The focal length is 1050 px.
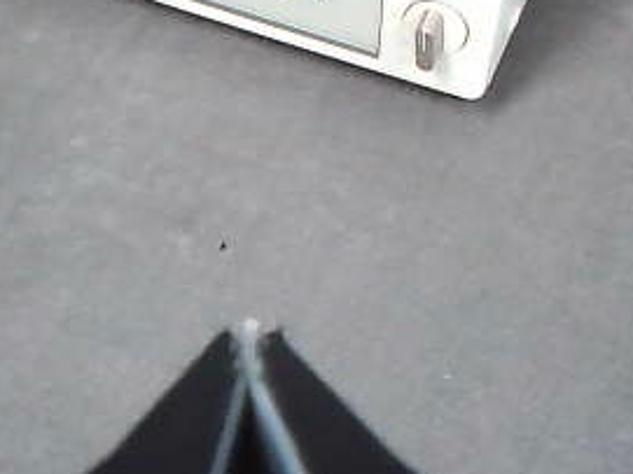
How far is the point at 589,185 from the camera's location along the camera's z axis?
617 millimetres

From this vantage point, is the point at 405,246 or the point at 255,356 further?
the point at 405,246

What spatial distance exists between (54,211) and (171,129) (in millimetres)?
87

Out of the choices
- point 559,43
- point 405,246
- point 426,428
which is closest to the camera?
point 426,428

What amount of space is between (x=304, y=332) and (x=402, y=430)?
0.072 metres

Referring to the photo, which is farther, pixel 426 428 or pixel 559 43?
pixel 559 43

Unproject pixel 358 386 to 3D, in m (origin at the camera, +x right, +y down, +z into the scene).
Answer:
(0.021, 0.076, 0.548)

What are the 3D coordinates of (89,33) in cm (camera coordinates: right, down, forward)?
(-14.8, -13.3, 67.3)

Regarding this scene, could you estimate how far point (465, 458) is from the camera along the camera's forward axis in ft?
1.737

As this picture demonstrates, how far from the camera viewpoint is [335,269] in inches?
22.98

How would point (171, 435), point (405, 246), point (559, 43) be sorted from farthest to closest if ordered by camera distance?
point (559, 43) → point (405, 246) → point (171, 435)

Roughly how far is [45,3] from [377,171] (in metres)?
0.256

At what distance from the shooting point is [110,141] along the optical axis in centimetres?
62.7

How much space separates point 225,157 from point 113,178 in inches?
2.65

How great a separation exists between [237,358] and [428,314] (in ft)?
1.495

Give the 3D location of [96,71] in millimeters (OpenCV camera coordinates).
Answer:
(-139, -105, 656)

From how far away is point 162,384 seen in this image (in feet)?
1.793

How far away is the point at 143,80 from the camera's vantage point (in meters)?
0.652

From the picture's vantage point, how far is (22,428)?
53.2cm

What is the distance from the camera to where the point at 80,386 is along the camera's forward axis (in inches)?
21.43

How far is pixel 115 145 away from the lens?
62.4cm

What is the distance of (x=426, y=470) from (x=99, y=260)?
0.208m

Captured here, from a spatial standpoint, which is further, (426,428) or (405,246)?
(405,246)
